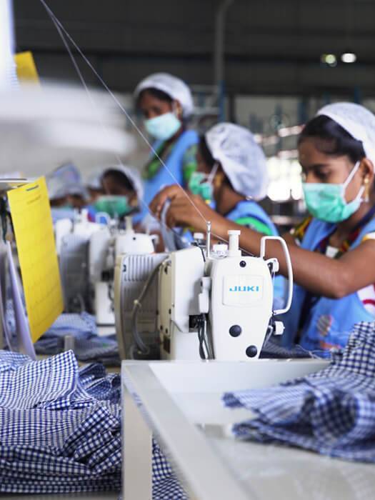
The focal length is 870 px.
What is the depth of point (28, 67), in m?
2.777
